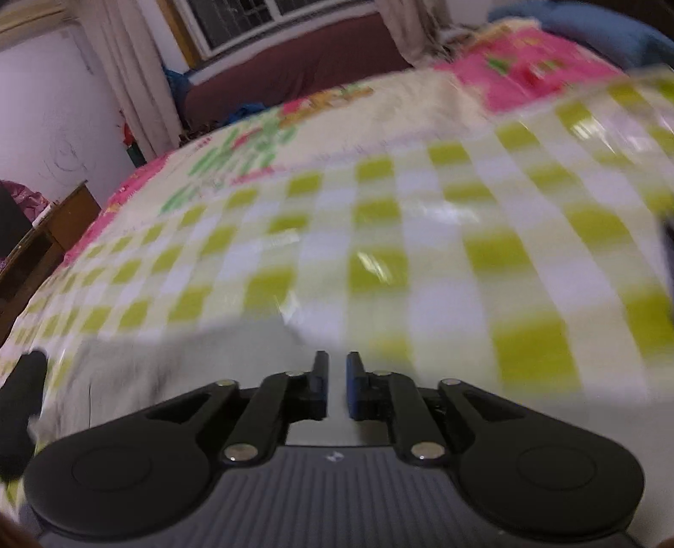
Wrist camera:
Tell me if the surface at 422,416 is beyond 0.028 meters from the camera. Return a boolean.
True
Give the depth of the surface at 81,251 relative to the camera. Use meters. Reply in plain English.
From the lens, the surface at 81,251 is about 0.787 meters away.
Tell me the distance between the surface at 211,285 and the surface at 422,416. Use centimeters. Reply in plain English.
Between the surface at 211,285 and the surface at 422,416, the distance is 33.2 centimeters.
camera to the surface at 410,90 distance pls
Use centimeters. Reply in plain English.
The distance between the lens and the surface at 410,90 is 66.2 centimeters.
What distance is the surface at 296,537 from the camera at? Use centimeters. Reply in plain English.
The surface at 296,537 sits 3.5 centimeters from the camera.
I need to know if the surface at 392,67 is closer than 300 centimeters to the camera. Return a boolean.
True
